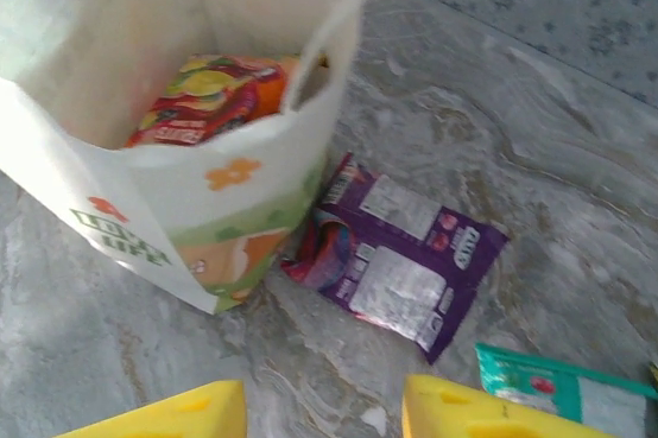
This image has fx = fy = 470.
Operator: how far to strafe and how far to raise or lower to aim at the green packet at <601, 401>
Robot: Move the gripper 20.2 cm right and 18.4 cm down.
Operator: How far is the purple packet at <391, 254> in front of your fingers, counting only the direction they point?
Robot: Roughly 26.8 cm ahead of the tips.
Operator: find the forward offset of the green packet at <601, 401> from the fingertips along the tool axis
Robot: Looks like 17.4 cm.
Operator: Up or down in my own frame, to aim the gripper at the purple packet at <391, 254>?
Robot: For pointing at the purple packet at <391, 254>, the required vertical shift in the tool frame is down.
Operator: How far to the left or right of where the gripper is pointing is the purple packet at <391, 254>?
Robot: 5.9 cm right, more or less.
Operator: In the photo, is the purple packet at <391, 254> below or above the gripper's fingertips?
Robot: The purple packet at <391, 254> appears above the gripper's fingertips in the photo.
